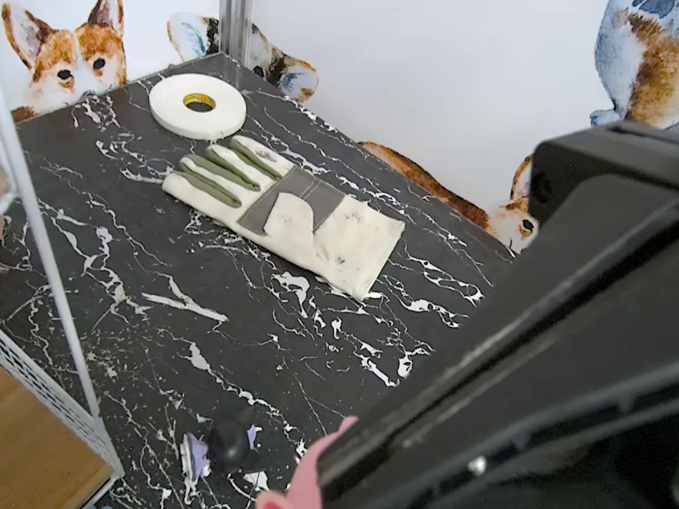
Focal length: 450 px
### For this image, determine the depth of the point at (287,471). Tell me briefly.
Close to 13.9 inches.

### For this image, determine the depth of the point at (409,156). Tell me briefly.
Close to 27.3 inches.

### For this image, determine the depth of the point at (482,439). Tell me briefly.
Close to 2.4 inches.

